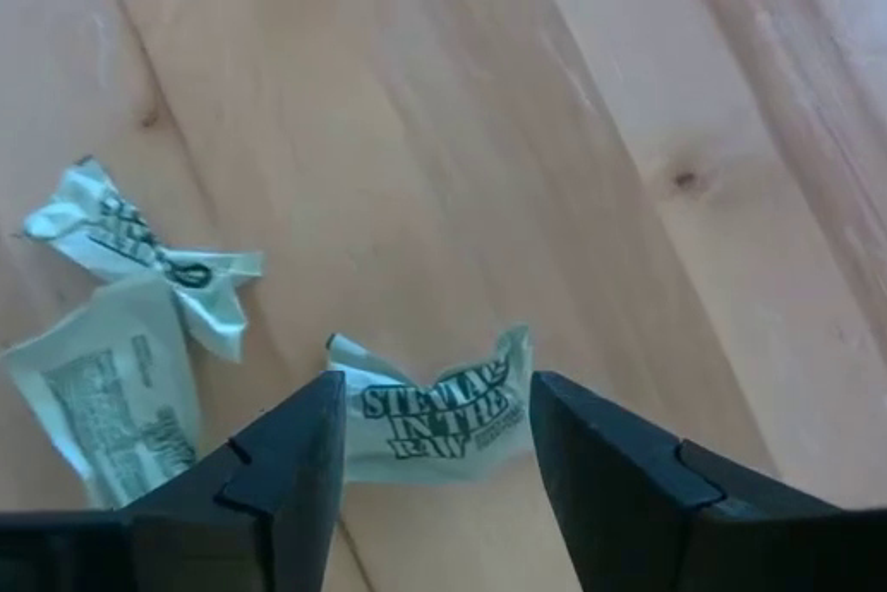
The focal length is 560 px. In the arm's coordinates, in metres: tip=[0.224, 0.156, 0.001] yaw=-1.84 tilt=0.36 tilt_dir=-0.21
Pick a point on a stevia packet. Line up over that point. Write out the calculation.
Stevia packet: pixel (433, 409)
Spot straight below the gripper: (451, 395)
Offset right in the picture ≈ -0.004 m
Offset up in the picture ≈ -0.003 m
Picture right, in the arm's axes = (cos(yaw), sin(yaw)) = (cos(-1.84), sin(-1.84)) = (-0.266, -0.964)
Picture up, in the arm's axes = (-sin(yaw), cos(yaw)) = (0.964, -0.266)
Move = offset right × picture right + offset up × picture up = -0.004 × (-0.266, -0.964) + (-0.003) × (0.964, -0.266) = (-0.002, 0.005) m
Goal = tip + move = (0.224, 0.156) + (-0.002, 0.005) = (0.222, 0.161) m
Length of the move = √((-0.002)² + 0.005²) = 0.005 m
Lined up before moving (within 0.02 m)? 0.005 < 0.02, so yes
